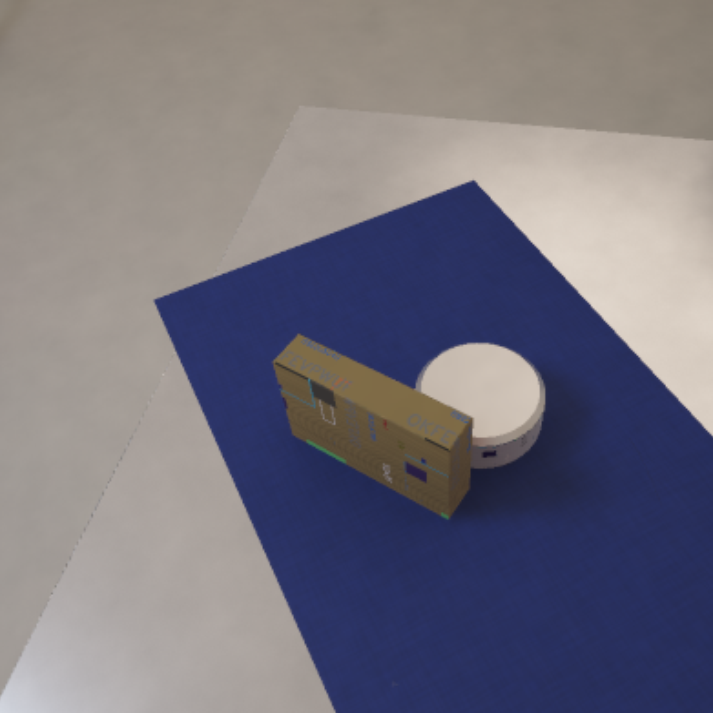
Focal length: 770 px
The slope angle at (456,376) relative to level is 0°.
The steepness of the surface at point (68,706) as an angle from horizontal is 0°.
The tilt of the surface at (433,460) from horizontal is 90°.
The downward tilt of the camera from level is 50°.
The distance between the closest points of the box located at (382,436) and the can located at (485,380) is 0.008m.
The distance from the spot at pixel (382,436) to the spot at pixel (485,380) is 0.091m.
